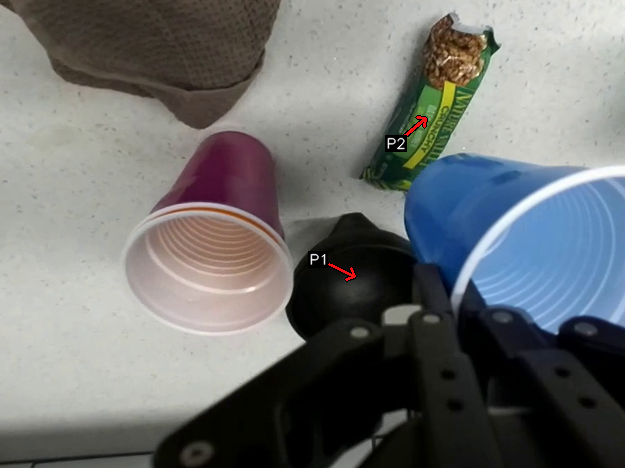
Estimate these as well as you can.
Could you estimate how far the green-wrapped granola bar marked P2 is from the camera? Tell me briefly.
Roughly 33.6 cm from the viewpoint.
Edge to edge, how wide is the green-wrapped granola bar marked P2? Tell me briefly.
Approximately 4.2 cm.
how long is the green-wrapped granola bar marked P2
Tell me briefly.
Roughly 12.0 cm at its longest.
